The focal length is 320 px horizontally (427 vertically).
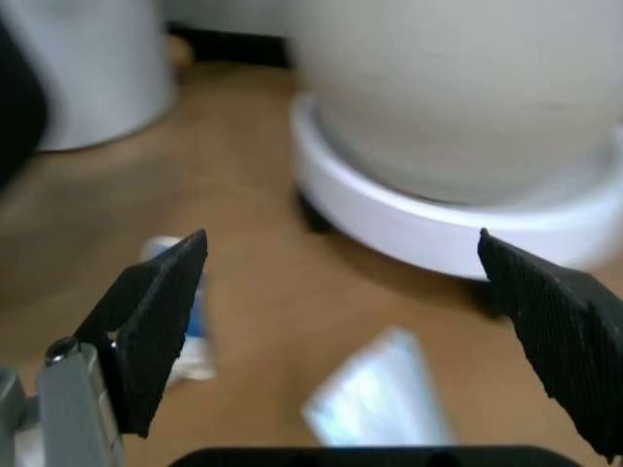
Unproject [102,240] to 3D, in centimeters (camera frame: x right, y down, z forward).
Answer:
(-29.8, 0.6, 44.6)

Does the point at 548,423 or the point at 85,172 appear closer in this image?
the point at 548,423

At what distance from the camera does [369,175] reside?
1.027ft

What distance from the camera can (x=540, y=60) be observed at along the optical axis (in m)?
0.201

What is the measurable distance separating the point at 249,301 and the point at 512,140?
280mm

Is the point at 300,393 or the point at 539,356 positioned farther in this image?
the point at 300,393

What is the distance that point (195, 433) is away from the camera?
273 millimetres

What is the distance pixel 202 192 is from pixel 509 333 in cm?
44.1

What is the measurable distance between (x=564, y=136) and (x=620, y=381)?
0.219m

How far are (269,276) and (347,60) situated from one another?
20.9cm

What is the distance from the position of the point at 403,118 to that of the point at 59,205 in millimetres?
554

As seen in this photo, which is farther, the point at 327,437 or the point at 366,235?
the point at 366,235

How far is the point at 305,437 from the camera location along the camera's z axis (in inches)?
10.49

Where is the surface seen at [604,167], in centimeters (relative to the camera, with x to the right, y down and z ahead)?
(28.9, -5.0, 30.4)

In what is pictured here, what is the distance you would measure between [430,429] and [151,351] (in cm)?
21.1

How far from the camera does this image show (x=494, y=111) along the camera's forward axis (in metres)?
0.224

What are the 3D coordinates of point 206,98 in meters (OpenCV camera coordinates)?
(-0.251, -0.250, 0.761)

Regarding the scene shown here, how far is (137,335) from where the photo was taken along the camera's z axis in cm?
7.5

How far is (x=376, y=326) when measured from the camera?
1.088 ft

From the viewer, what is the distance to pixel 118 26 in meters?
0.585

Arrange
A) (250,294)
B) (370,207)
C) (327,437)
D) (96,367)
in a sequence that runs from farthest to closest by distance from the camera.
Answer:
(250,294) → (370,207) → (327,437) → (96,367)

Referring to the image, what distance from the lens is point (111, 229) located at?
1.515 ft

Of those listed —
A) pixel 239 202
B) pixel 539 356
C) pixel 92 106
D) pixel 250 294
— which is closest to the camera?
pixel 539 356
